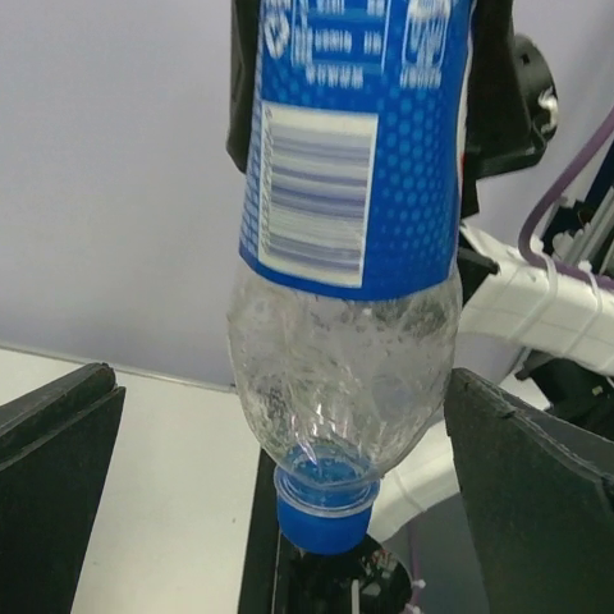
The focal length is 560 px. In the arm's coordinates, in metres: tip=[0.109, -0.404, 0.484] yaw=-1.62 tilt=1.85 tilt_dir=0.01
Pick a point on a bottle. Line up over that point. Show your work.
Bottle: at (347, 319)
Spot straight below the gripper: below the image
Gap right in the image ≈ 0.010 m
Gap up in the image ≈ -0.016 m, after correcting for the viewing angle (in raw pixels, the point is above the landing spot)
Image right, in the arm's axes = (cos(yaw), sin(yaw)) = (cos(-1.62), sin(-1.62)) = (-0.049, -0.999)
Image up, in the arm's axes = (-sin(yaw), cos(yaw)) = (0.999, -0.049)
Move = gap right * image right + gap up * image up = 0.010 * (-0.049, -0.999) + (-0.016) * (0.999, -0.049) = (-0.016, -0.009) m
New position = tip + move = (0.109, -0.404) + (-0.016, -0.009) = (0.093, -0.413) m
Length of the move = sqrt((-0.016)^2 + (-0.009)^2) = 0.018 m
Lined up already (within 0.02 m)? 0.018 < 0.02, so yes
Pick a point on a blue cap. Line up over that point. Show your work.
Blue cap: at (325, 511)
Spot straight below the gripper: below the image
Gap right in the image ≈ 0.020 m
Gap up in the image ≈ -0.018 m, after correcting for the viewing angle (in raw pixels, the point is above the landing spot)
Image right, in the arm's axes = (cos(yaw), sin(yaw)) = (cos(-1.62), sin(-1.62)) = (-0.049, -0.999)
Image up, in the arm's axes = (-sin(yaw), cos(yaw)) = (0.999, -0.049)
Move = gap right * image right + gap up * image up = 0.020 * (-0.049, -0.999) + (-0.018) * (0.999, -0.049) = (-0.019, -0.019) m
New position = tip + move = (0.109, -0.404) + (-0.019, -0.019) = (0.090, -0.423) m
Length of the move = sqrt((-0.019)^2 + (-0.019)^2) = 0.027 m
Lined up already (within 0.02 m)? 0.027 >= 0.02, so no
